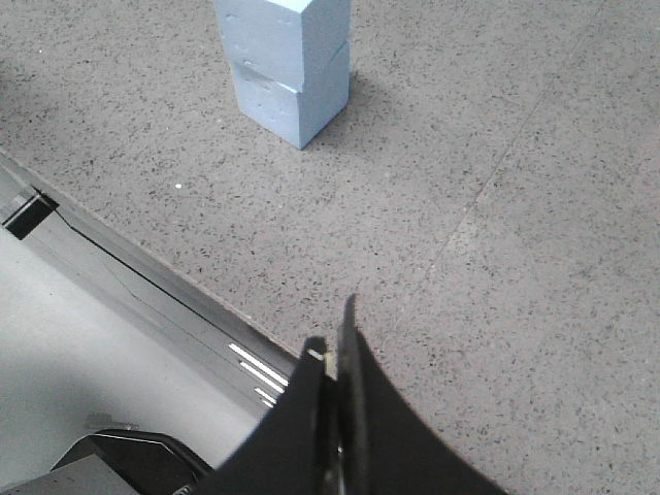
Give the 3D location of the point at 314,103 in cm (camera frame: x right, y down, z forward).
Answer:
(-0.9, -9.0, 34.6)

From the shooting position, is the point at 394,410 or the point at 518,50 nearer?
the point at 394,410

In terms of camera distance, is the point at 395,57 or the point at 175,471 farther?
the point at 175,471

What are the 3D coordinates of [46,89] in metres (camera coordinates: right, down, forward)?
(-0.217, -0.113, 0.397)

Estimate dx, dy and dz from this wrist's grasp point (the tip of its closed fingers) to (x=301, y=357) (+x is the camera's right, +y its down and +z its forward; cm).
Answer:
(-0.8, -0.8, -1.5)

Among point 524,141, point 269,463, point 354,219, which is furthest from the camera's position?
point 524,141

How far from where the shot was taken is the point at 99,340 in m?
1.179

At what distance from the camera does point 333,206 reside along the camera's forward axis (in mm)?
350

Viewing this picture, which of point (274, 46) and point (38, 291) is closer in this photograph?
point (274, 46)

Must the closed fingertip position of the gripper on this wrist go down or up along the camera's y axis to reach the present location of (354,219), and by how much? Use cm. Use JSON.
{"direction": "up", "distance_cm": 4.3}

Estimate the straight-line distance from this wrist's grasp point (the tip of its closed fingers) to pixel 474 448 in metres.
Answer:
0.199

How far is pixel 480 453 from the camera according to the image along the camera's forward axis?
0.278 m

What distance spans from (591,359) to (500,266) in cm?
7.4

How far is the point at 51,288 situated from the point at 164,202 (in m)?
1.053

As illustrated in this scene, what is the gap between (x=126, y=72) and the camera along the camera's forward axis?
15.99 inches

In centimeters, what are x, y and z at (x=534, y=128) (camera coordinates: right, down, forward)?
(15.6, -8.0, 38.4)

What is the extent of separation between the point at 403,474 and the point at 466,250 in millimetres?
284

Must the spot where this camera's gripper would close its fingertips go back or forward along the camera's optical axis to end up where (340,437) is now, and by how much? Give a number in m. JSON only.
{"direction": "back", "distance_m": 0.018}

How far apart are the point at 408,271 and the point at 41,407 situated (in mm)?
1091

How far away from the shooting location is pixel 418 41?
1.397ft

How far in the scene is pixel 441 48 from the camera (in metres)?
0.422

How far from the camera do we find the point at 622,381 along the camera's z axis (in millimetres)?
297

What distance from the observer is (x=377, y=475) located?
0.210ft

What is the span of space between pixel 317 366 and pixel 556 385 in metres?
0.248

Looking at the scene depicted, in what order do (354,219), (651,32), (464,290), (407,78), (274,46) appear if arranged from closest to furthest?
(274,46) < (464,290) < (354,219) < (407,78) < (651,32)

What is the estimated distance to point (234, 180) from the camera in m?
0.359

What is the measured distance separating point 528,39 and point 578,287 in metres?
0.222
